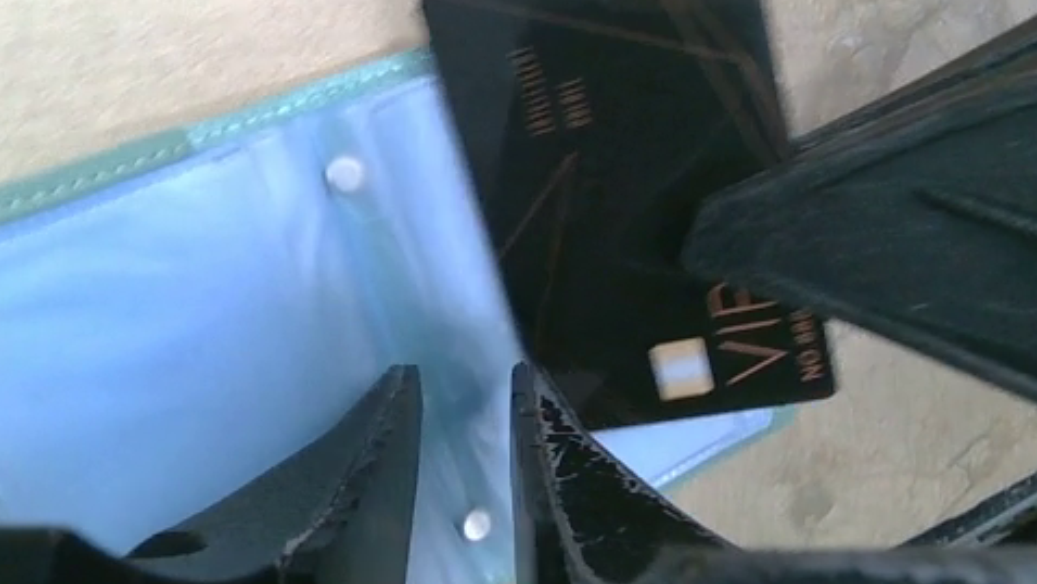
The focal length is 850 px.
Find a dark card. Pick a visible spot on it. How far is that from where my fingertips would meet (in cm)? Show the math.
Where the fingertips would meet: at (463, 384), depth ≈ 14.8 cm
Dark card: at (612, 94), depth ≈ 14.2 cm
Forward = object depth − fingertip depth = 14.2 − 14.8 = -0.6 cm
Right of the fingertips ≈ 2.6 cm
Down from the fingertips ≈ -5.0 cm
Distance = √(forward² + right² + down²) = √((-0.6)² + 2.6² + (-5.0)²) = 5.7 cm
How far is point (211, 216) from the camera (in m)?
0.138
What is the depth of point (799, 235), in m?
0.131
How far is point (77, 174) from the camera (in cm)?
12.9
